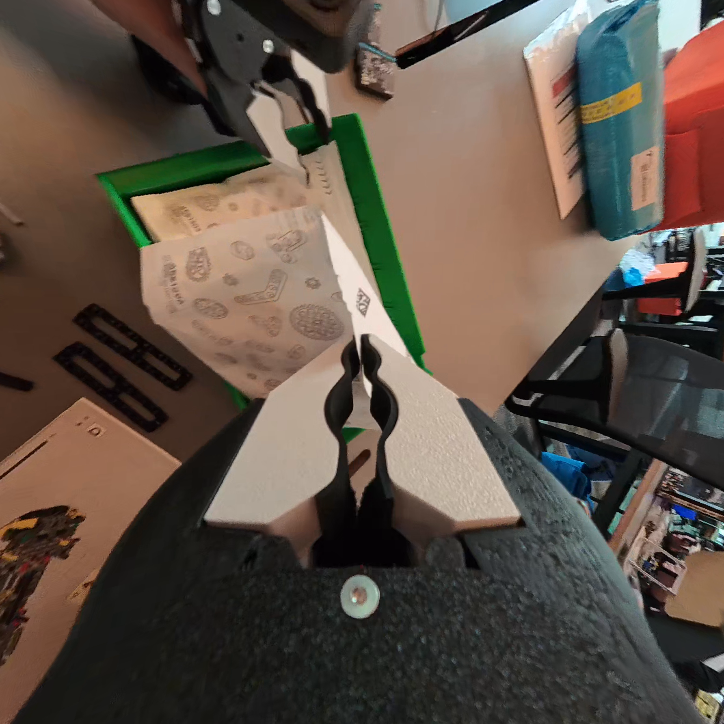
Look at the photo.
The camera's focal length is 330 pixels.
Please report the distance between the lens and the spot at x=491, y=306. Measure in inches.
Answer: 23.8 in
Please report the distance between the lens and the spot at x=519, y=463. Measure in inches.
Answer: 2.9 in
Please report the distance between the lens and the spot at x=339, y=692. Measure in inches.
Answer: 1.6 in
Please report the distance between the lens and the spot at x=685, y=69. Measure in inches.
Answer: 28.3 in
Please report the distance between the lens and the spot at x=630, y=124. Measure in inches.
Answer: 23.1 in
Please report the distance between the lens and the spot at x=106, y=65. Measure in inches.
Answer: 10.8 in
